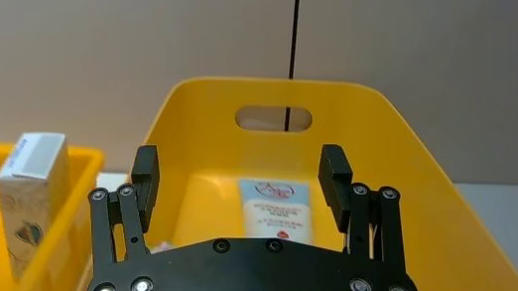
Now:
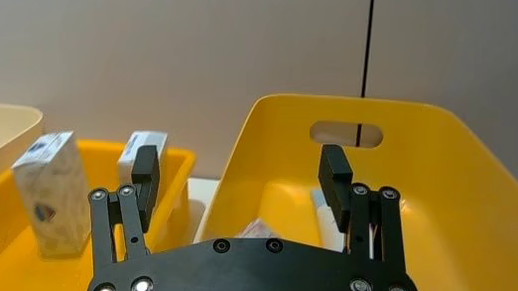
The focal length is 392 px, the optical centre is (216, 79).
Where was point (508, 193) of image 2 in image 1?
[438, 187]
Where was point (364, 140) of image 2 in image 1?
[293, 124]
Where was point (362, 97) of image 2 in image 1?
[290, 79]
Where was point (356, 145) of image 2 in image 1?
[285, 130]
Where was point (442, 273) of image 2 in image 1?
hidden
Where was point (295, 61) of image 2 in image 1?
[216, 40]
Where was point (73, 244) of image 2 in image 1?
out of view
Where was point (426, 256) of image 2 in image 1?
hidden
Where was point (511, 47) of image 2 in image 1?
[441, 21]
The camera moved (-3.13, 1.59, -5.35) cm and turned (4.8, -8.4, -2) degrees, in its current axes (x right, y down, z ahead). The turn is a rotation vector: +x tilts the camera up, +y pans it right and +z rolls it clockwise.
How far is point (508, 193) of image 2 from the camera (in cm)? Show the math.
Match in image 1: (438, 187)
Lens distortion: small
Corrected for the turn = (438, 187) rotated by (-4.8, 8.4, 2) degrees = (525, 247)
Shift in y = 247 − 193 = 54 px
Pixels from centre = 247 − 79 = 168 px
Depth = (focal length × move down − pixels from centre × move ahead) / shift = (392 × 1.59 − 168 × (-5.35)) / 54 = (623.28 − (-898.8)) / 54 = 1522.08 / 54 = 28.2 cm
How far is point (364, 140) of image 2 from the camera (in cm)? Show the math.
Match in image 1: (293, 124)
Lens distortion: small
Corrected for the turn = (293, 124) rotated by (-4.8, 8.4, 2) degrees = (354, 164)
Shift in y = 164 − 140 = 24 px
Pixels from centre = 164 − 79 = 85 px
Depth = (focal length × move down − pixels from centre × move ahead) / shift = (392 × 1.59 − 85 × (-5.35)) / 24 = (623.28 − (-454.75)) / 24 = 1078.03 / 24 = 44.9 cm
